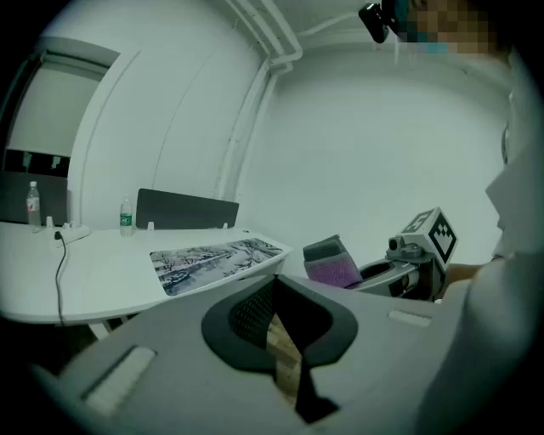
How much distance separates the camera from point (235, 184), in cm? 124.1 cm
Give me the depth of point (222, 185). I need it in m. 1.024 m
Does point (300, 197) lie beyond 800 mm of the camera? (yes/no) yes
